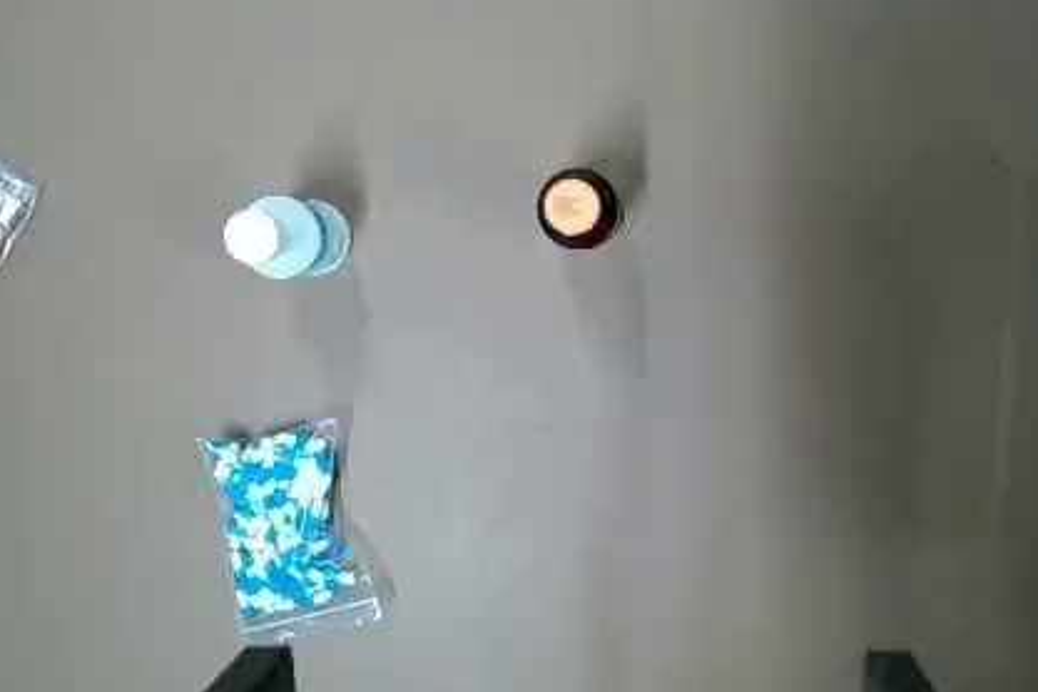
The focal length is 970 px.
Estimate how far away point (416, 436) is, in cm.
61.4
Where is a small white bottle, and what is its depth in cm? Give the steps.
Pixel: (280, 237)
Edge pixels: (287, 197), (287, 277)
Span in pixels = 277 - 197 = 80 px
True span ≈ 4.4 cm
Depth = focal length * true span / span in pixels = 970 * 4.4 / 80 = 53.4 cm
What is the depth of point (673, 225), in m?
0.596
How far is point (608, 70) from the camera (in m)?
0.587
